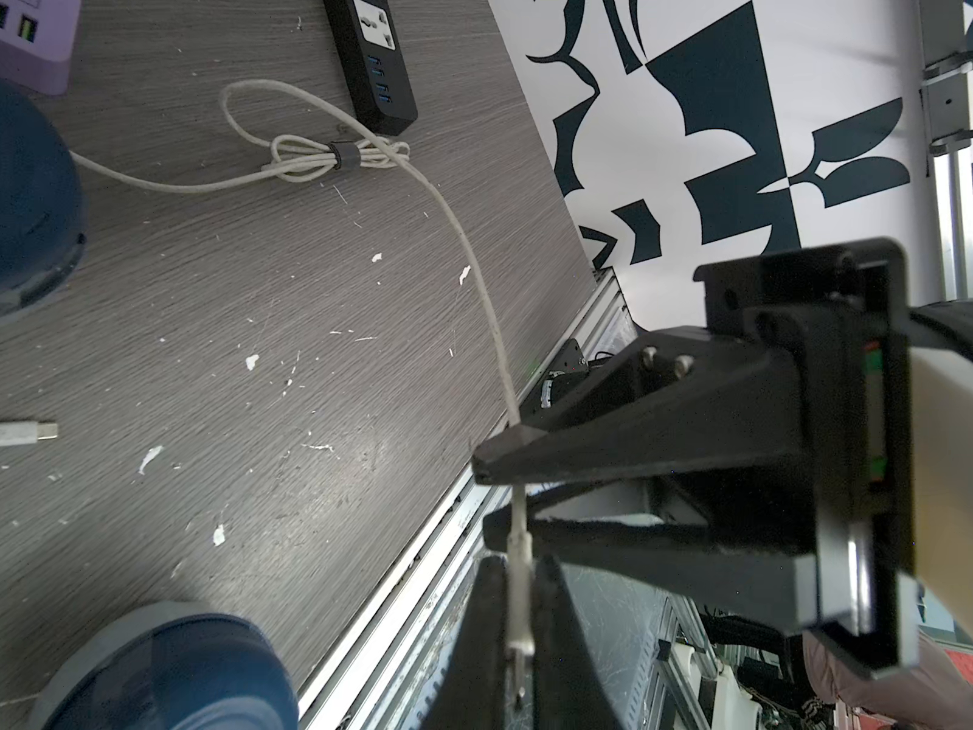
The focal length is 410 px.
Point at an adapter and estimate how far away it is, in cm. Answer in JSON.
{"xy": [361, 24], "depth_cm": 36.0}
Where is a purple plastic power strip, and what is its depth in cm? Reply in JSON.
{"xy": [41, 31], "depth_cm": 20.5}
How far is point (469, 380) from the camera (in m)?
0.45
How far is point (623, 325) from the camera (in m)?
0.76
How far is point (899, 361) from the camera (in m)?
0.09
